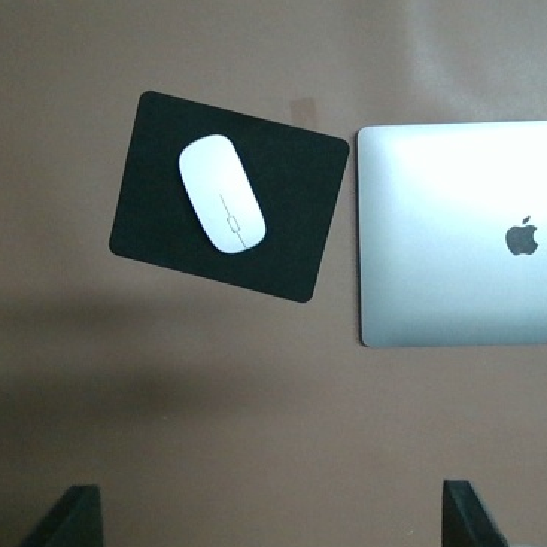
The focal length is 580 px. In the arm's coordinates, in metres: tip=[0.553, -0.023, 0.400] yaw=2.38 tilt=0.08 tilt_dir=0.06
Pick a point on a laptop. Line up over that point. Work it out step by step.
Laptop: at (525, 230)
Spot straight below the gripper: (324, 280)
Error right in the picture ~ 0.191 m
Error up in the picture ~ 0.046 m
Picture right, in the arm's axes = (cos(yaw), sin(yaw)) = (cos(2.38), sin(2.38)) = (-0.724, 0.690)
Picture up, in the arm's axes = (-sin(yaw), cos(yaw)) = (-0.690, -0.724)
Move = error right * picture right + error up * picture up = 0.191 * (-0.724, 0.690) + 0.046 * (-0.690, -0.724) = (-0.170, 0.098) m
Goal = tip + move = (0.553, -0.023) + (-0.170, 0.098) = (0.383, 0.075) m
Length of the move = sqrt((-0.170)**2 + 0.098**2) = 0.196 m
Lined up before moving (within 0.02 m)? 0.196 >= 0.02, so no
